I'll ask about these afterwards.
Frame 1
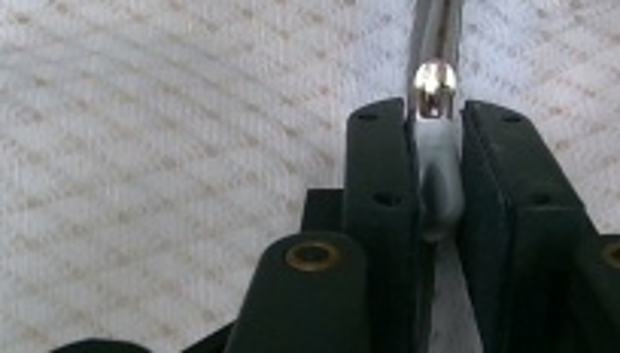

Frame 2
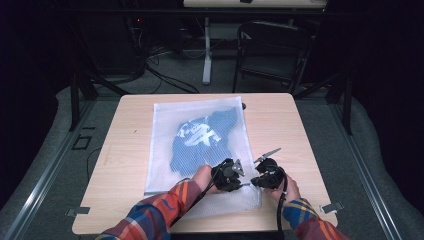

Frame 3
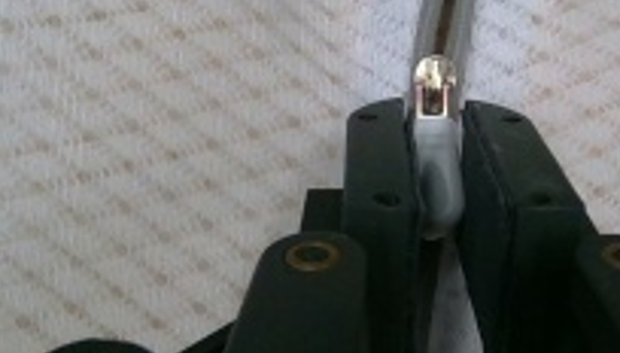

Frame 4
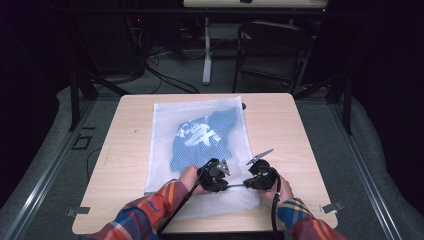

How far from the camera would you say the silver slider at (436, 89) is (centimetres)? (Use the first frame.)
9.6
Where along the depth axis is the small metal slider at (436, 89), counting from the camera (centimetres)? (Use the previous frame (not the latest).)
9.6
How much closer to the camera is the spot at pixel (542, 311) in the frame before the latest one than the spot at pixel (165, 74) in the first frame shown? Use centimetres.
5.0
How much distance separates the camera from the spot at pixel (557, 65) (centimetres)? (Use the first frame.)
10.9
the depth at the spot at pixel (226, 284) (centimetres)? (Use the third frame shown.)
10.6
